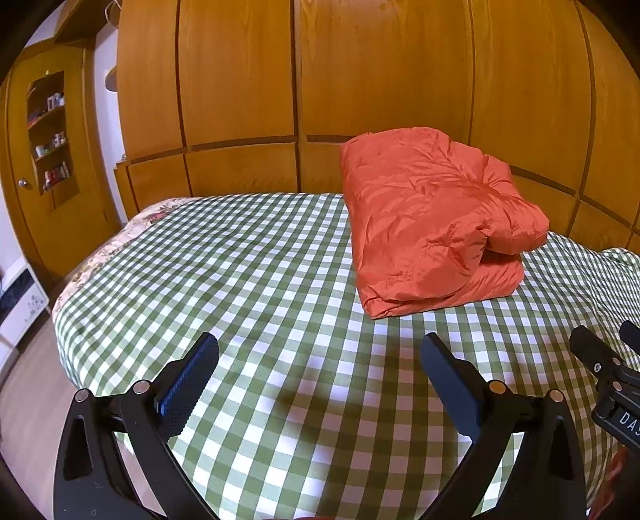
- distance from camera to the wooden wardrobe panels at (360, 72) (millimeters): 367
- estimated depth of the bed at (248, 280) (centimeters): 32.9
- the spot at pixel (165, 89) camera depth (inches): 16.9
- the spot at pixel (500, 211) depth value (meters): 0.204
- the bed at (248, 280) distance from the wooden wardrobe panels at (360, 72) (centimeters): 44.2
